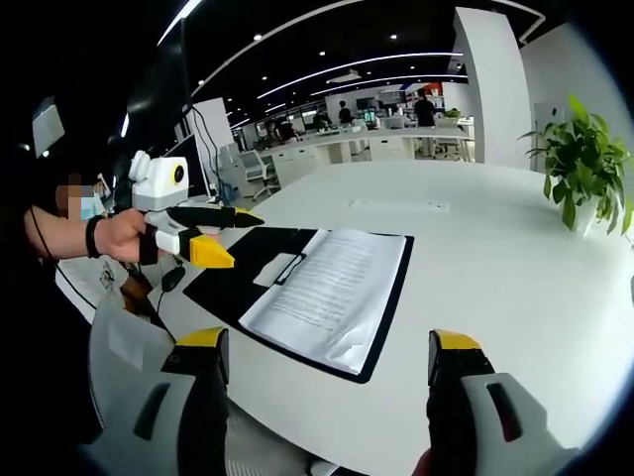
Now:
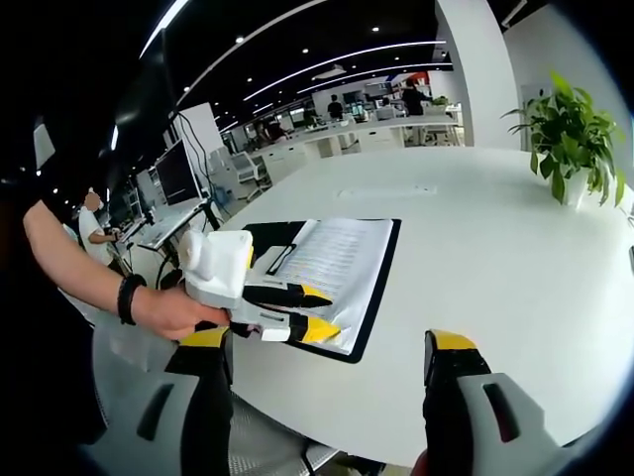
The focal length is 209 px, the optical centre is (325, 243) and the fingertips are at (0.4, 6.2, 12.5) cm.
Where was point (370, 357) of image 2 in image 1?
[379, 377]
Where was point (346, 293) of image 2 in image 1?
[357, 309]
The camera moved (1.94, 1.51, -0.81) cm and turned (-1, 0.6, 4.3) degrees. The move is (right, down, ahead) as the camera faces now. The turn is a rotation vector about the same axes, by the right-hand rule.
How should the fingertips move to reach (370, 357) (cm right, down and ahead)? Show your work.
Match in image 1: (379, 377)
Lens distortion: too large to triangulate
Depth ~ 21.6 cm
Right of the camera ~ 5.3 cm
Down from the camera ~ 13.4 cm
Offset = (right, down, depth) - fingertips = (5.3, 13.4, 21.6) - (0.4, 6.2, 12.5) = (4.9, 7.2, 9.1) cm
Between the fingers? no
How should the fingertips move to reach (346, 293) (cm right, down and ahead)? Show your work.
Match in image 1: (357, 309)
Lens distortion: too large to triangulate
Depth ~ 30.1 cm
Right of the camera ~ 3.1 cm
Down from the camera ~ 7.4 cm
Offset = (right, down, depth) - fingertips = (3.1, 7.4, 30.1) - (0.4, 6.2, 12.5) = (2.7, 1.2, 17.6) cm
Between the fingers? no
